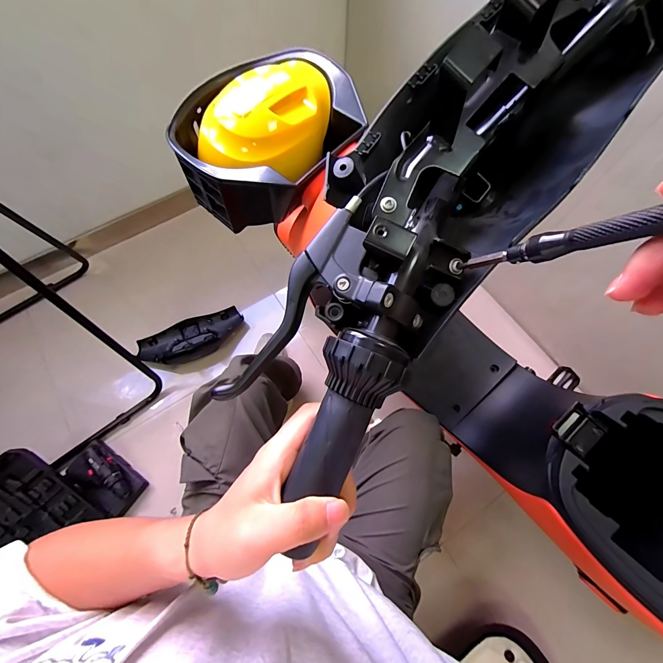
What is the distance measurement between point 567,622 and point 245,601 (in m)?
0.893

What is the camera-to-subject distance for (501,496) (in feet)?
3.077

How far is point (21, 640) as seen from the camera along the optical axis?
229mm

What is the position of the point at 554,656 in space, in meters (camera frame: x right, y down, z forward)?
(0.512, 0.747, 0.765)

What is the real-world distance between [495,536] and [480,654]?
25.8 cm

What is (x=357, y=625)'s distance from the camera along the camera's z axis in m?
0.323

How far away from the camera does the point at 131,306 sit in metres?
1.438

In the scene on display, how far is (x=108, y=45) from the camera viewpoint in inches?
36.27

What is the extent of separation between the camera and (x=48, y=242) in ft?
3.627

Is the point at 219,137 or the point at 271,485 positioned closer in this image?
the point at 271,485

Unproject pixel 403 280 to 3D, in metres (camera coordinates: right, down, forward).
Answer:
(0.047, -0.033, 0.217)

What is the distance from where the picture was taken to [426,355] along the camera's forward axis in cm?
88.6

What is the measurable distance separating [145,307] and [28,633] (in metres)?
1.410

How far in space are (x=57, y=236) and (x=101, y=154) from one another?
1.006 feet

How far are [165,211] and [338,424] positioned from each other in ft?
4.709

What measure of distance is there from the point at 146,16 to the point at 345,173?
1.193m

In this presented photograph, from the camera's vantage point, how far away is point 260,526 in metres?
0.189

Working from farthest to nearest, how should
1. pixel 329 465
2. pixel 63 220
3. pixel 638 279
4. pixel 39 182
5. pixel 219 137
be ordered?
1. pixel 63 220
2. pixel 39 182
3. pixel 219 137
4. pixel 329 465
5. pixel 638 279

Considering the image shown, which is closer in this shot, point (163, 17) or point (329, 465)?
point (329, 465)

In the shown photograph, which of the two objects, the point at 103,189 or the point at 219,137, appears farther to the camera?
the point at 103,189

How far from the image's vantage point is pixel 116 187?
1169 mm

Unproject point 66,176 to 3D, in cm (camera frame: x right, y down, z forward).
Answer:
(-79.8, -46.6, 100.1)

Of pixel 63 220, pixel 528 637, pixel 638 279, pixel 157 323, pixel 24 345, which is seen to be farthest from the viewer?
pixel 157 323
